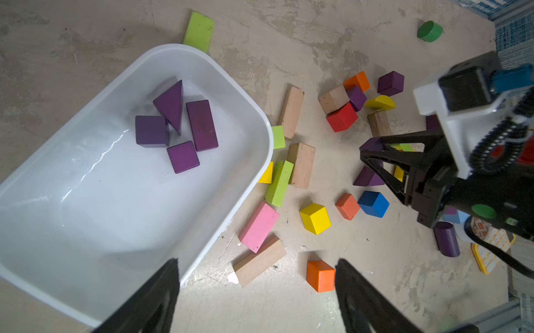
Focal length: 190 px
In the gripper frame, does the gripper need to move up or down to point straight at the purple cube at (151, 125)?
up
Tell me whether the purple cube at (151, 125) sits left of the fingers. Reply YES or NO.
YES
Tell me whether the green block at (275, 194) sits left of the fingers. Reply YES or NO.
NO
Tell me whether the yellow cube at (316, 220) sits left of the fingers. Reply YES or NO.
NO
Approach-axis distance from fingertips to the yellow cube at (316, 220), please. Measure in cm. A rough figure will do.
14
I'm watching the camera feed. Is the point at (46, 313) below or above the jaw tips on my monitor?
below
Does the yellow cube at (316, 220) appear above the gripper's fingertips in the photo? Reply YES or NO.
YES
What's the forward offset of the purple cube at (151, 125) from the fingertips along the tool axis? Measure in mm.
136
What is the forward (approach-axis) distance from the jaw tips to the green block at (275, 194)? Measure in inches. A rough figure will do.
6
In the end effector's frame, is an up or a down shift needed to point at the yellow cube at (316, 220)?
down
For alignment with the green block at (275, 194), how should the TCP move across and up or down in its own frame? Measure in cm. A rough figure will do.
right 2, down 6
